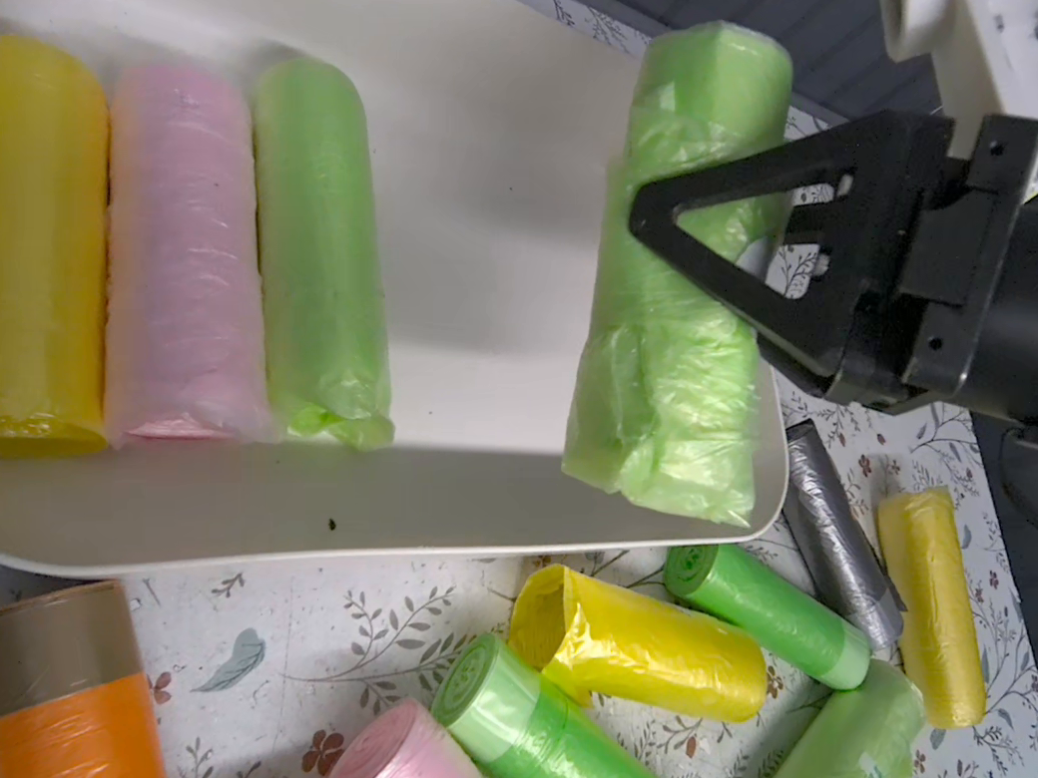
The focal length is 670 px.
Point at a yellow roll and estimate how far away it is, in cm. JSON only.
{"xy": [12, 365], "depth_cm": 20.5}
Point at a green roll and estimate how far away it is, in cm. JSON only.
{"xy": [524, 731], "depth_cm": 27.8}
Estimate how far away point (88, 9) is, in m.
0.279
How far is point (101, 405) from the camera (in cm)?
22.7
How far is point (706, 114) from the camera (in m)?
0.208
